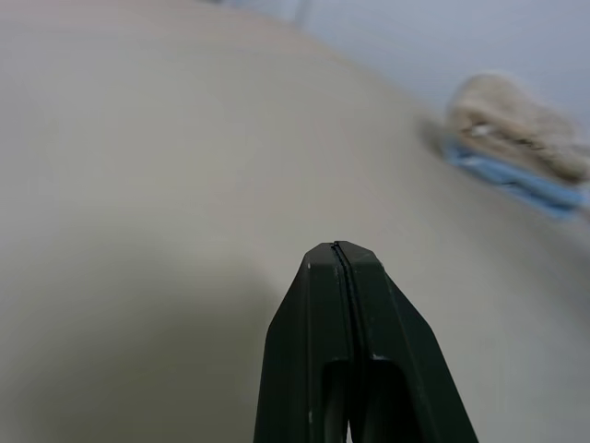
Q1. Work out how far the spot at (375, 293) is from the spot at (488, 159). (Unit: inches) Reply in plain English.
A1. Best guess: 16.9in.

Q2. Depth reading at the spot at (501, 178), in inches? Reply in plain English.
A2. It's about 17.2in away.

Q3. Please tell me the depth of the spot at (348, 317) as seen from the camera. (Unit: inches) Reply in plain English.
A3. I'd estimate 2.5in.

